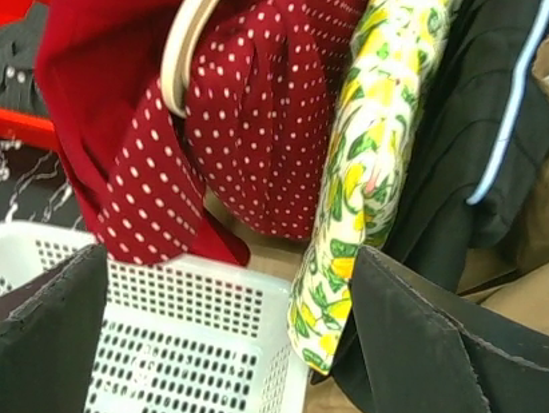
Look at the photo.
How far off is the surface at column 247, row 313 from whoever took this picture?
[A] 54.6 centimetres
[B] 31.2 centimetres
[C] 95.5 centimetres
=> [A] 54.6 centimetres
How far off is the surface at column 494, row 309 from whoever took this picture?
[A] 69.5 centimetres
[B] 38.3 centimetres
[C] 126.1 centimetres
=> [B] 38.3 centimetres
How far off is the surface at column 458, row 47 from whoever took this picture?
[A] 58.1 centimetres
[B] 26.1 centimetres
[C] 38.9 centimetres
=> [C] 38.9 centimetres
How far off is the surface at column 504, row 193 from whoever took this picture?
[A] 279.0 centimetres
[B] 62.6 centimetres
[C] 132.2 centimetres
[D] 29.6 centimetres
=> [D] 29.6 centimetres
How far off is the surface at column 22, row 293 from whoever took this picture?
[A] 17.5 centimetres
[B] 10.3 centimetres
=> [B] 10.3 centimetres
